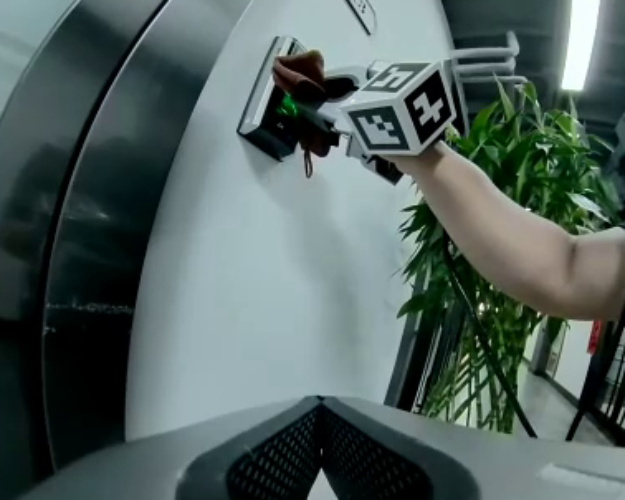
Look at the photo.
Comparing the point at [283, 58] and the point at [247, 81], the smaller distance from the camera belongs to the point at [283, 58].
Comparing the point at [210, 318] and the point at [328, 202], the smaller distance from the camera belongs to the point at [210, 318].
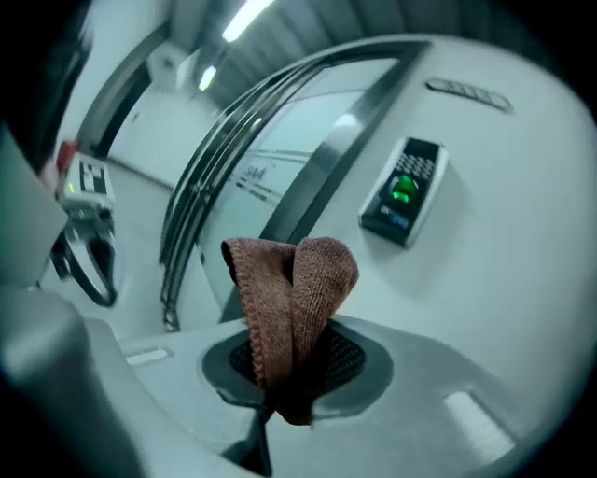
Comparing the point at [302, 126] and the cloth @ [293, 297], the smaller distance from the camera belongs to the cloth @ [293, 297].
Comparing the point at [396, 202] and the point at [370, 142], the smaller distance from the camera belongs to the point at [396, 202].
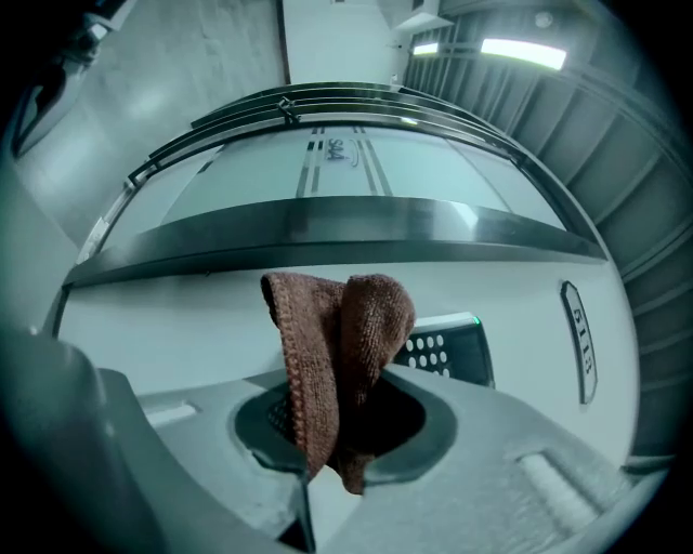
Comparing the cloth @ [341, 347] and the keypad @ [446, 350], the smaller distance from the camera belongs to the cloth.
